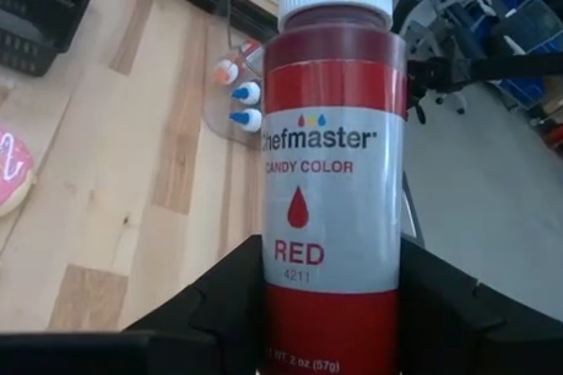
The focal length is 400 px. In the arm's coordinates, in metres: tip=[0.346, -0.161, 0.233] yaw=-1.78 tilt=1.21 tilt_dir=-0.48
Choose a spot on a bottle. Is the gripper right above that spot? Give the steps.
Bottle: pixel (336, 94)
Spot straight below the gripper: (325, 249)
Offset right in the image ≈ -0.026 m, after correcting for the viewing angle (in raw pixels, the point is right of the landing spot)
Offset up in the image ≈ 0.006 m
Image right, in the arm's axes = (cos(yaw), sin(yaw)) = (cos(-1.78), sin(-1.78)) = (-0.208, -0.978)
Image up, in the arm's axes = (-sin(yaw), cos(yaw)) = (0.978, -0.208)
Move = offset right · image right + offset up · image up = -0.026 · (-0.208, -0.978) + 0.006 · (0.978, -0.208) = (0.011, 0.024) m
New position = tip + move = (0.346, -0.161) + (0.011, 0.024) = (0.357, -0.137) m
Length of the move = √(0.011² + 0.024²) = 0.026 m
Lined up (within 0.02 m)? 0.026 ≥ 0.02, so no
